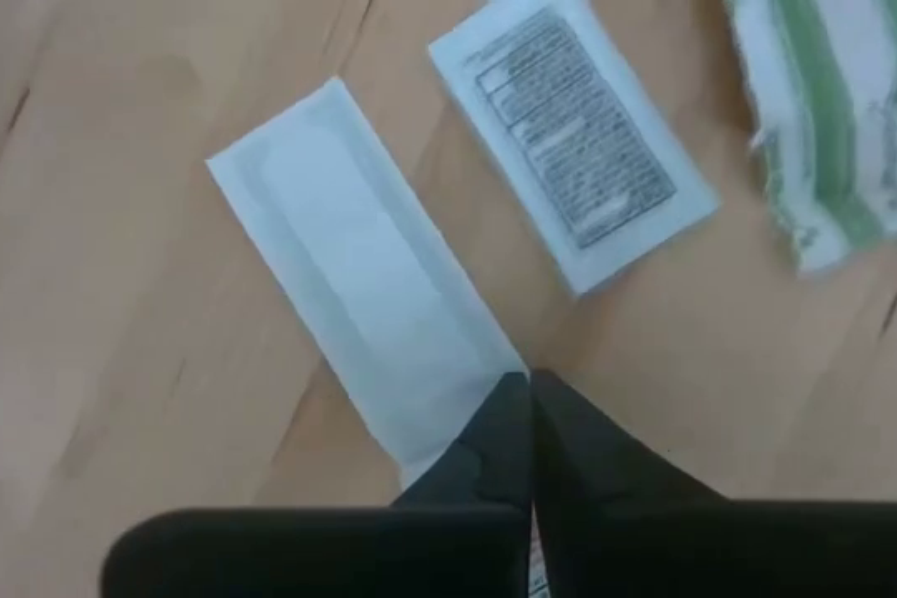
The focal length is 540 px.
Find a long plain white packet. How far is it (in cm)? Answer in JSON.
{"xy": [421, 354], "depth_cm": 11.2}
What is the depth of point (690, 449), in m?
0.11
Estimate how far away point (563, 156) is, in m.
0.11
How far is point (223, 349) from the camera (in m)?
0.12
